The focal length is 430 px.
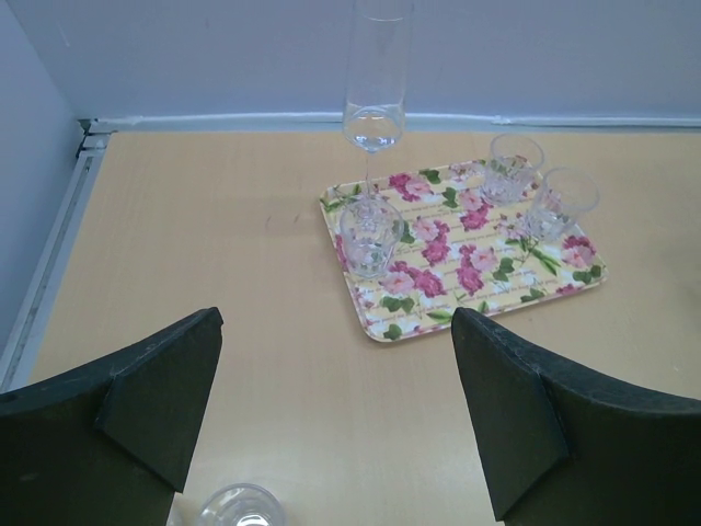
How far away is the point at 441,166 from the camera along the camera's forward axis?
583 millimetres

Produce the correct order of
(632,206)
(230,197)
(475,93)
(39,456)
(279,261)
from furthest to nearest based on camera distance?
(475,93) > (632,206) > (230,197) > (279,261) > (39,456)

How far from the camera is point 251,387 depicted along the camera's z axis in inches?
15.97

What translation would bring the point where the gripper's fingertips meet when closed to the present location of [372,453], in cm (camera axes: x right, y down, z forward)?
(2.3, 14.8, 23.1)

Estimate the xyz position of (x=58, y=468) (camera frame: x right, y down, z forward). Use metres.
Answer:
(-0.048, 0.032, 0.068)

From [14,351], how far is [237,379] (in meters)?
0.234

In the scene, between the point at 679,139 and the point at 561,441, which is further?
the point at 679,139

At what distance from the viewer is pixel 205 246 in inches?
19.28

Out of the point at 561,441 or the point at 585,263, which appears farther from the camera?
the point at 585,263

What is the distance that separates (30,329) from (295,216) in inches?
12.09

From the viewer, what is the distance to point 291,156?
0.576 m

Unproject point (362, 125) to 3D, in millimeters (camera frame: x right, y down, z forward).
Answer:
(8, -131, 390)

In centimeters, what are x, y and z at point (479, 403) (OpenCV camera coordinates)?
(3.6, 3.9, 12.2)

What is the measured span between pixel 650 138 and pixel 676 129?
0.240 ft

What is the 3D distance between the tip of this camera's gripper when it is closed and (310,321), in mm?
301

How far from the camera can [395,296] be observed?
464 mm

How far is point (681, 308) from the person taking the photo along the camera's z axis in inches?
18.99

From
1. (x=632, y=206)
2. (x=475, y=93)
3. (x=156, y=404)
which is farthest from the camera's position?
(x=475, y=93)

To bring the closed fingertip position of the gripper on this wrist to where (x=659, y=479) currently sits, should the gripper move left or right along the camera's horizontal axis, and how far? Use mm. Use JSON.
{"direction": "right", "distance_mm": 45}

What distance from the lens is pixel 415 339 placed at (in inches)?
17.43

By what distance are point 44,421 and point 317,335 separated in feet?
1.232

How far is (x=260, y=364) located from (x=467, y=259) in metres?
0.258

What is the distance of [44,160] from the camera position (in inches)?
20.86

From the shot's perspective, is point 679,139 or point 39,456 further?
point 679,139

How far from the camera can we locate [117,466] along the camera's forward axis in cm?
8.5

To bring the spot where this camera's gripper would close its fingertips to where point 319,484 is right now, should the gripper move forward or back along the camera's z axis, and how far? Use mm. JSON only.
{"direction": "forward", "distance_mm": 214}

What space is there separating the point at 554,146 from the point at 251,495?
0.590 m
